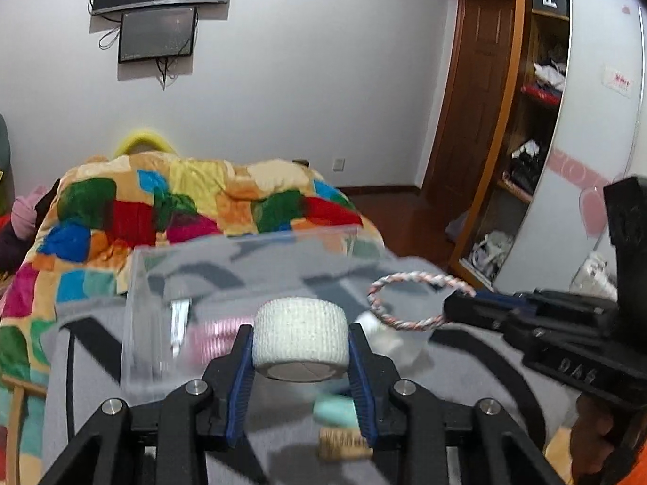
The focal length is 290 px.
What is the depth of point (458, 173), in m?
1.948
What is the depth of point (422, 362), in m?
0.266
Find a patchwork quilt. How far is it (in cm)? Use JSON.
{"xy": [189, 200], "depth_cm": 76.2}
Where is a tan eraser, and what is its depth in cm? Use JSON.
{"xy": [344, 446], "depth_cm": 17.8}
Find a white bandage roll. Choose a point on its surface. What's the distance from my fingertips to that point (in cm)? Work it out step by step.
Where the fingertips would meet: pixel (301, 336), depth ≈ 13.1 cm
White bandage roll: pixel (301, 338), depth ≈ 10.1 cm
Ahead = object depth - fingertip depth = 10.1 - 13.1 = -3.0 cm
Right of the fingertips ≈ 0.0 cm
Down from the fingertips ≈ -0.7 cm
Straight-line distance = √(ahead² + right² + down²) = √((-3.0)² + 0.0² + (-0.7)²) = 3.1 cm
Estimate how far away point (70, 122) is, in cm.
105.7
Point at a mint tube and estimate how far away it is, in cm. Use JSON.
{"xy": [334, 414], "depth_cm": 20.2}
